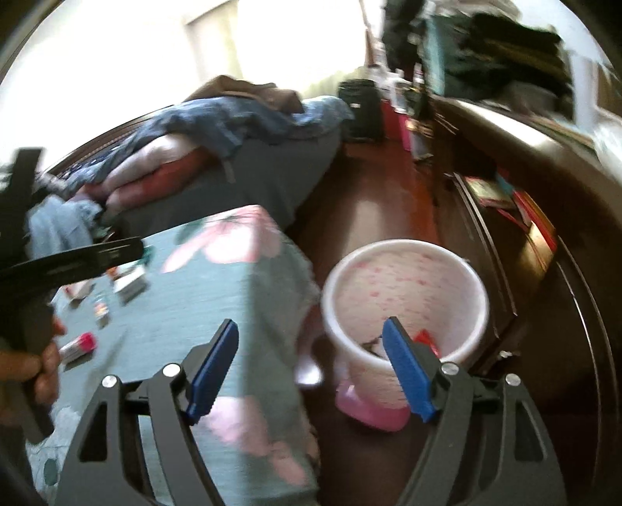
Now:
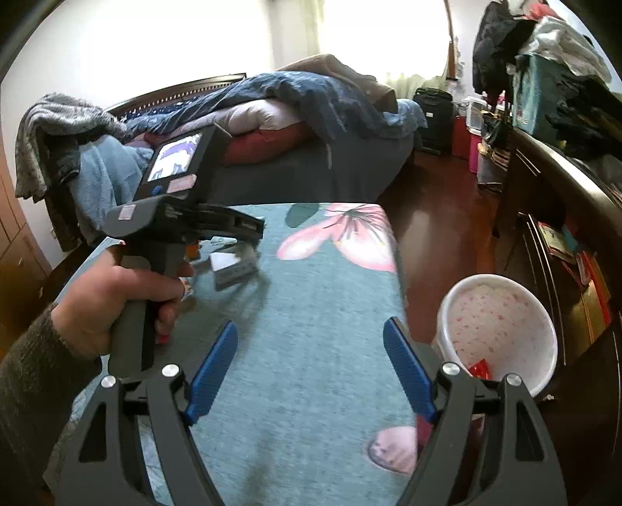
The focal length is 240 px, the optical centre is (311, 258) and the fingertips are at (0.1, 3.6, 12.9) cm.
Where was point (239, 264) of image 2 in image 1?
[132, 283]
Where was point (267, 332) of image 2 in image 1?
[146, 330]
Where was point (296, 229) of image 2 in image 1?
[180, 245]
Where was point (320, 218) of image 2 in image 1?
[201, 230]
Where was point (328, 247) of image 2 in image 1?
[200, 254]
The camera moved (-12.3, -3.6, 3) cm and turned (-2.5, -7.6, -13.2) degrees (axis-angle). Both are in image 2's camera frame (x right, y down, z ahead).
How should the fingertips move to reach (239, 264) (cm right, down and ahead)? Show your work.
In image 1: (132, 283)
Lens distortion: too large to triangulate
Depth ≈ 24.9 cm
Right of the camera ≈ -7.8 cm
Down from the camera ≈ 0.7 cm
Offset = (right, down, depth) − fingertips = (-7.8, 0.7, 24.9) − (0.1, 3.6, 12.9) = (-7.9, -2.9, 12.0) cm
Between the fingers? no
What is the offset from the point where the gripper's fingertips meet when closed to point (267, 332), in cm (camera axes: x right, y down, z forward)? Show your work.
In image 1: (146, 330)
Lens distortion: too large to triangulate
Depth ≈ 19.9 cm
Right of the camera ≈ -3.9 cm
Down from the camera ≈ 6.5 cm
Offset = (right, down, depth) − fingertips = (-3.9, 6.5, 19.9) − (0.1, 3.6, 12.9) = (-4.0, 2.9, 7.0) cm
Between the fingers? no
